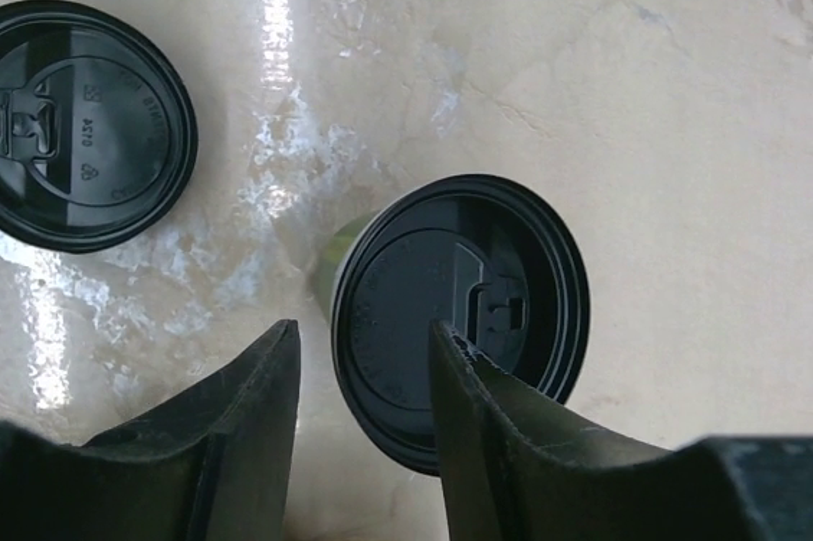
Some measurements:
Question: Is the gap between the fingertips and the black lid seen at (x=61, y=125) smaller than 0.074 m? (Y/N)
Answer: N

